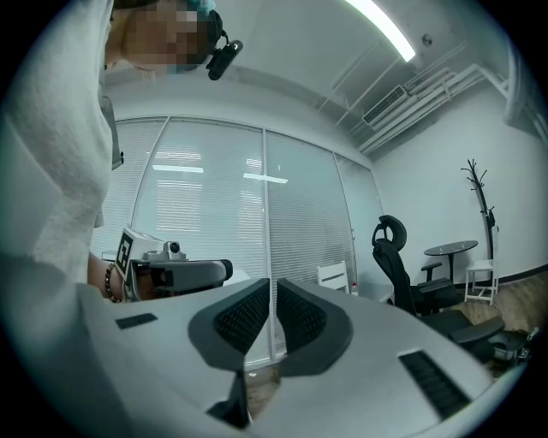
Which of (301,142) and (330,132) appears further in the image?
(330,132)

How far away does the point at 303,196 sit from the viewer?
129.6 cm

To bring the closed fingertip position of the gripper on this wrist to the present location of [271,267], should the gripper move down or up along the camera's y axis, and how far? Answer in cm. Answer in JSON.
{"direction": "down", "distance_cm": 35.6}

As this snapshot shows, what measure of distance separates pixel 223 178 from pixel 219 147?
0.361 m

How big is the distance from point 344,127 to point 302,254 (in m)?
2.764

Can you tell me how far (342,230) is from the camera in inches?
54.44

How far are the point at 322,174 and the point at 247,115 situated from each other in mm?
1189

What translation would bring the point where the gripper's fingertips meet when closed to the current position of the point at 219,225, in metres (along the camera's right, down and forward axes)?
(-0.407, 0.019, 0.844)

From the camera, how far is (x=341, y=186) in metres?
1.582

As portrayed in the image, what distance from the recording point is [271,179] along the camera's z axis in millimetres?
1213

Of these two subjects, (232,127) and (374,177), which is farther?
(374,177)

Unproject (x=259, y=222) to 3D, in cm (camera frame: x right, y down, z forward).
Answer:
(-11.9, 5.6, 106.4)

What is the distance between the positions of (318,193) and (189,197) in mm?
1259

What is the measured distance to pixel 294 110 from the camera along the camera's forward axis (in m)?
1.705

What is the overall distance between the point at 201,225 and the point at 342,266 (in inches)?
51.54

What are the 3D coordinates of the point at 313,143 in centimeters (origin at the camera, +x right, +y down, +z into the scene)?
(55.9, -100.6, 159.7)

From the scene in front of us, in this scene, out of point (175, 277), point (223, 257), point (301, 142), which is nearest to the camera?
point (175, 277)

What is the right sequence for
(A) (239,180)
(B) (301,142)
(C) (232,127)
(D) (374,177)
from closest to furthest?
1. (A) (239,180)
2. (C) (232,127)
3. (B) (301,142)
4. (D) (374,177)

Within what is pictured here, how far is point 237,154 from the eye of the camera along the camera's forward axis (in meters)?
1.169

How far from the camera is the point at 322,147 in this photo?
5.427 ft

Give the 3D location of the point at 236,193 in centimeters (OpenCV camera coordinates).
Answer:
(-31.0, -19.0, 106.4)

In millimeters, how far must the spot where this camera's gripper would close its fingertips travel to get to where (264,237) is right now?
946

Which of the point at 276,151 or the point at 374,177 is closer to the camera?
the point at 276,151

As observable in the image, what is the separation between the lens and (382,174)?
203.0 cm

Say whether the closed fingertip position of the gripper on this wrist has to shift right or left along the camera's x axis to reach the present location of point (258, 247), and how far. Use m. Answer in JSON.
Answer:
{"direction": "left", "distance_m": 0.114}

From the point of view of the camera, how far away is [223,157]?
3.630ft

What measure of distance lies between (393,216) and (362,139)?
5.570 feet
